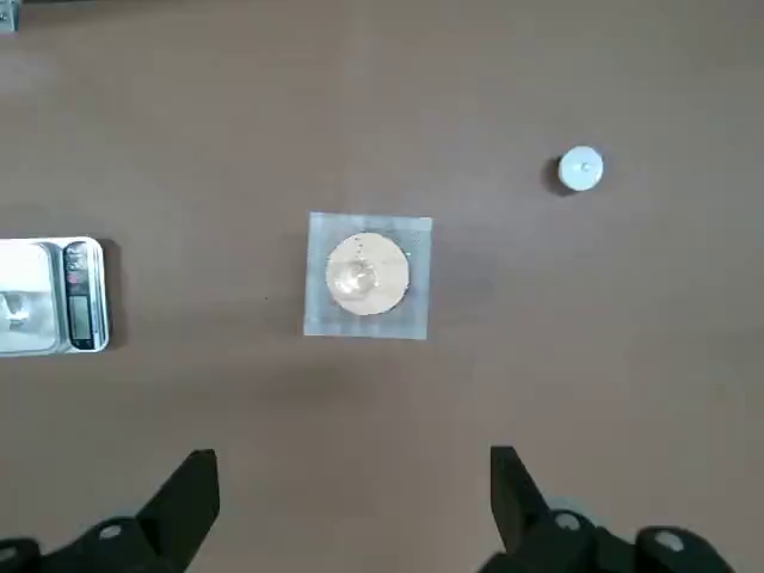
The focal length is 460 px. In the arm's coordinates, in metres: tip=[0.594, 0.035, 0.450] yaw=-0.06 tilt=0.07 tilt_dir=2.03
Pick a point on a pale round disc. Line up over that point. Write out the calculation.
Pale round disc: at (380, 299)
Going straight down, the gripper lands at: (387, 324)
Gap right in the picture ≈ -0.008 m
Gap up in the picture ≈ 0.028 m
Picture right, in the arm's axes = (cos(yaw), sin(yaw)) = (cos(-0.06), sin(-0.06)) = (0.998, -0.060)
Picture up, in the arm's axes = (-sin(yaw), cos(yaw)) = (0.060, 0.998)
Move = gap right × picture right + gap up × picture up = -0.008 × (0.998, -0.060) + 0.028 × (0.060, 0.998) = (-0.006, 0.028) m
Goal = tip + move = (0.594, 0.035) + (-0.006, 0.028) = (0.588, 0.063) m
Length of the move = √((-0.006)² + 0.028²) = 0.029 m
Already lined up (within 0.02 m)? 0.029 ≥ 0.02, so no
